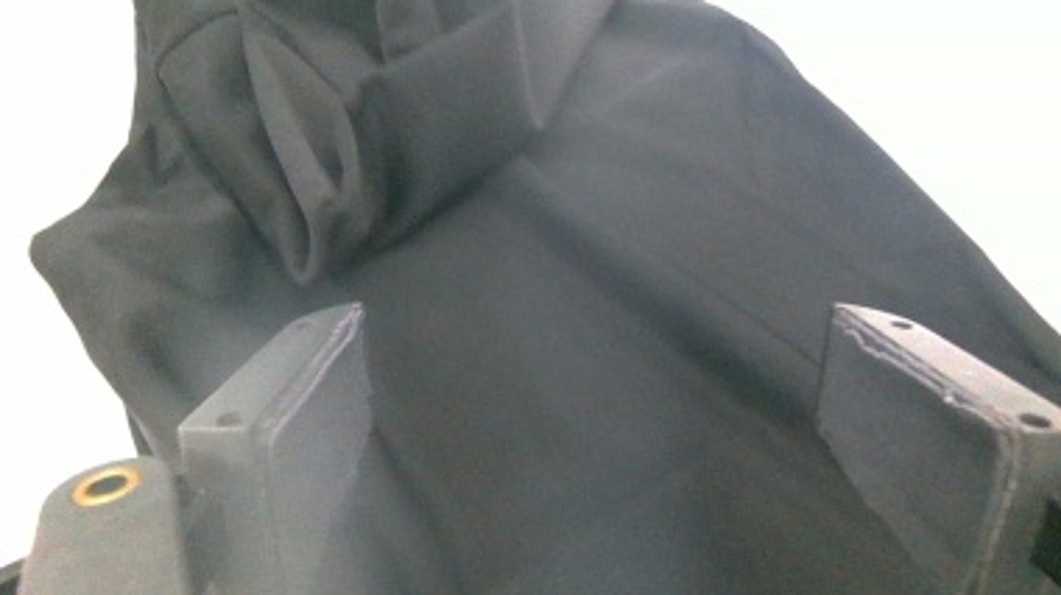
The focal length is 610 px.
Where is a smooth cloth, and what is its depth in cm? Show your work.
Pixel: (615, 227)
Edges: (57, 295), (1020, 299)
Apparent span = sqrt((1020 - 57)^2 + (299 - 295)^2) = 963 px
True span: about 24.7 cm
Depth = focal length * true span / apparent span = 610 * 24.7 / 963 = 15.6 cm
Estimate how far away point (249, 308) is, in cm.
16.1
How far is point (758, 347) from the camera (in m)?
0.151
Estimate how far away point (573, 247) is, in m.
0.164
